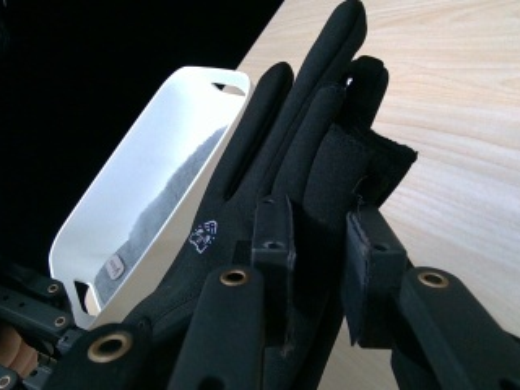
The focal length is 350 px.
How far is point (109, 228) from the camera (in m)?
0.447
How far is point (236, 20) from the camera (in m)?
1.075
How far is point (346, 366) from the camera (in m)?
0.239
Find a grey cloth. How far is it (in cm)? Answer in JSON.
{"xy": [124, 260], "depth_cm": 35.8}
